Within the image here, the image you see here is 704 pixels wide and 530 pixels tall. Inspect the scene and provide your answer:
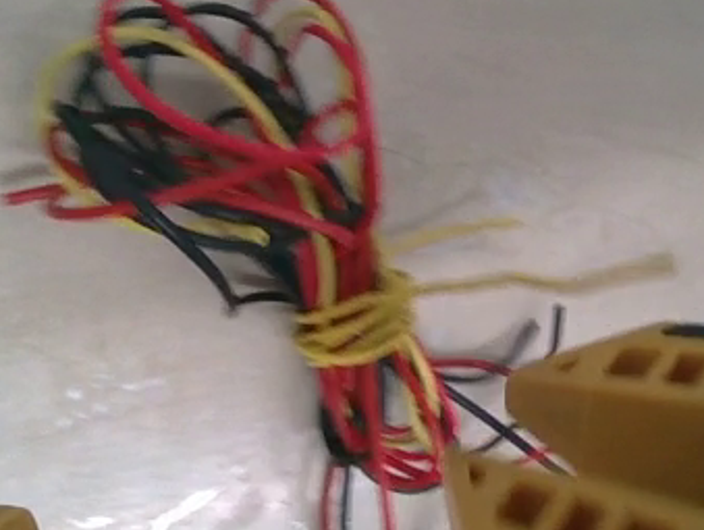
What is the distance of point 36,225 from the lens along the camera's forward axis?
0.704 ft

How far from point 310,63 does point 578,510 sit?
160 mm

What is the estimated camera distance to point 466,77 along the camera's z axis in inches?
11.01

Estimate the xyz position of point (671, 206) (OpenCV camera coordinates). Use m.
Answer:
(0.136, -0.025, 0.340)

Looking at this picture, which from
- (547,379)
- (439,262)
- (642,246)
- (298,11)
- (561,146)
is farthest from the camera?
(642,246)

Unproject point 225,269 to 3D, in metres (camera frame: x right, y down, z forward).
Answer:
(-0.037, 0.001, 0.242)

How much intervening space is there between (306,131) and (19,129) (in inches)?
3.07

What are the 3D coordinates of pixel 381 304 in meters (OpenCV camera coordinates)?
(0.009, 0.011, 0.240)

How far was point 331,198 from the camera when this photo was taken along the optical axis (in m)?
0.23

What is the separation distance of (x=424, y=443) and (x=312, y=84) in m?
0.12

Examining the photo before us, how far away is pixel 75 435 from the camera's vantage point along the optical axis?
225mm

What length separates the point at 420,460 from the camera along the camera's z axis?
27.5 cm

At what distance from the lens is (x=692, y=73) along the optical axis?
34.0 cm

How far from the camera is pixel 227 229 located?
9.09 inches

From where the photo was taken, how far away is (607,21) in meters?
0.31

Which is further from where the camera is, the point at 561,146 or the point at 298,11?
the point at 561,146

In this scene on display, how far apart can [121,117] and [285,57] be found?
0.06 m

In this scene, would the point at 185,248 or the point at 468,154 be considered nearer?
the point at 185,248

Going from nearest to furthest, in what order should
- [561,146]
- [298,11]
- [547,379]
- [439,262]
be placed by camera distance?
[547,379] → [298,11] → [439,262] → [561,146]

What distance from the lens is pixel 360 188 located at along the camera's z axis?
241 millimetres

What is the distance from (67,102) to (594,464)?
0.518 ft

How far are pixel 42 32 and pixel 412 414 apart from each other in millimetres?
161

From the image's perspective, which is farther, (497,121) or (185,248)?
(497,121)
